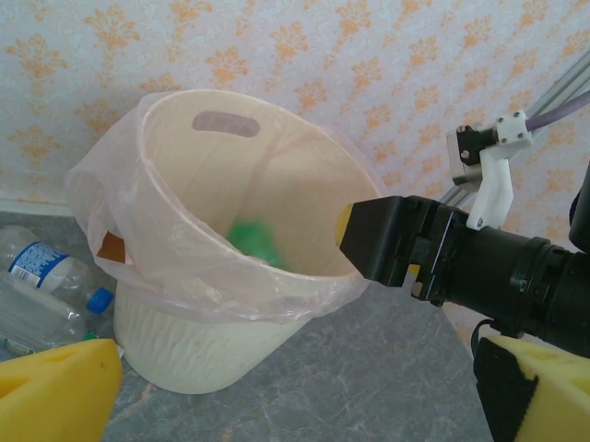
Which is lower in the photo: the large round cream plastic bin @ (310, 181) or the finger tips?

The finger tips

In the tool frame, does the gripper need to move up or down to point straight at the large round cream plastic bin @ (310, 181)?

Down

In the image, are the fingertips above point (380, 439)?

Yes

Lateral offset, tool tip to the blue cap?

Left 24.8 cm

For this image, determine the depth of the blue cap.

45.2 cm

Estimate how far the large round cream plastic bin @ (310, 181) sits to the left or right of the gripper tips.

Right 1.9 cm

